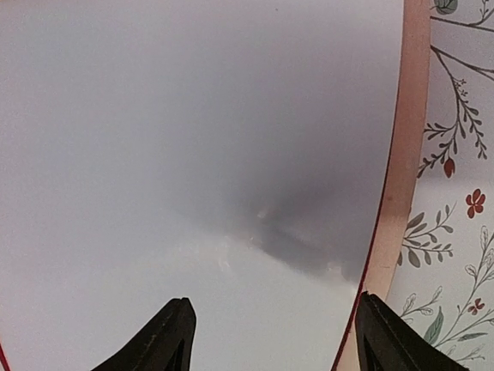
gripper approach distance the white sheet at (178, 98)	9 cm
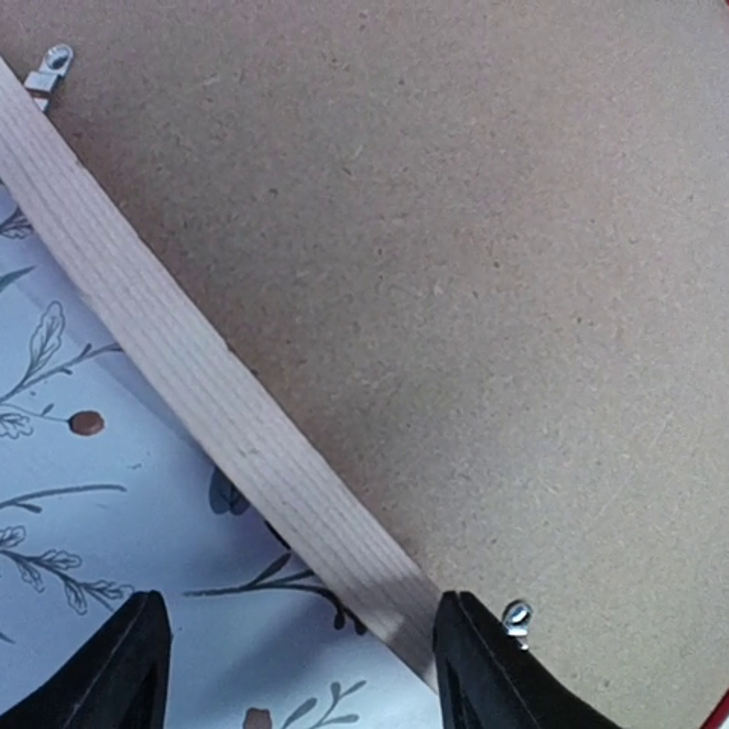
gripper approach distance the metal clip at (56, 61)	6 cm
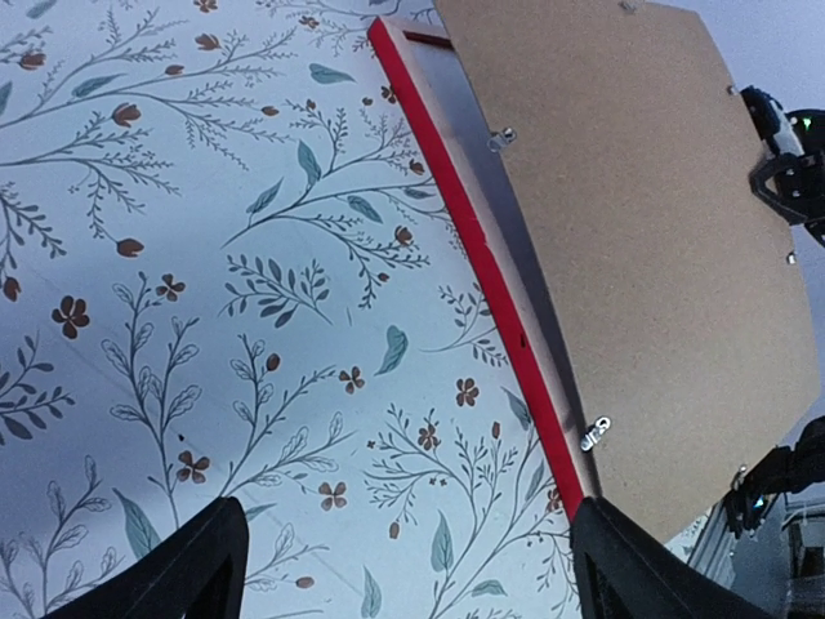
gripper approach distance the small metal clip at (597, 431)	11 cm
